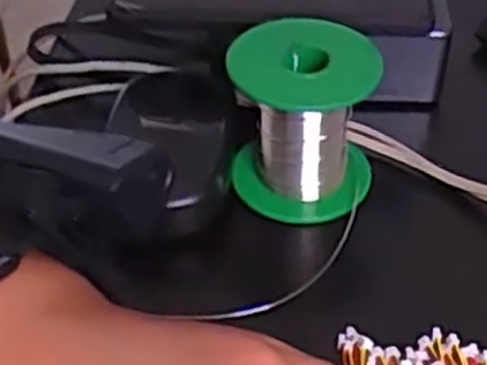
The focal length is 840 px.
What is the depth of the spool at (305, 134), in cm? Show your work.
Edges: (304, 18), (304, 225)
Real size ~ 9.8 cm
Apparent size = 225 - 18 = 207 px
Depth = focal length * real size / apparent size = 840 * 9.8 / 207 = 39.8 cm
